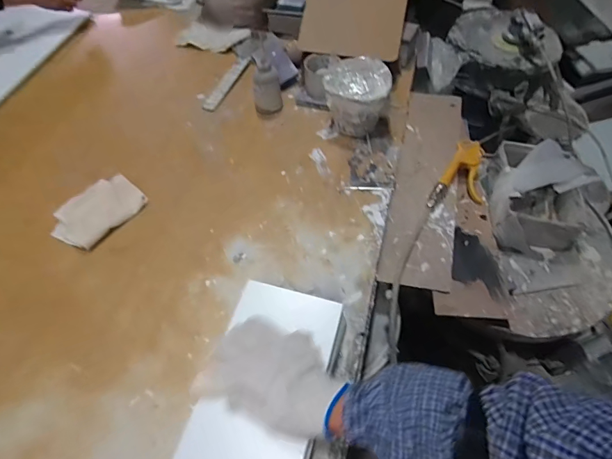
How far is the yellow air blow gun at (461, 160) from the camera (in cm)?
72.2
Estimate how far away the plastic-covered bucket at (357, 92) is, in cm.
80.5
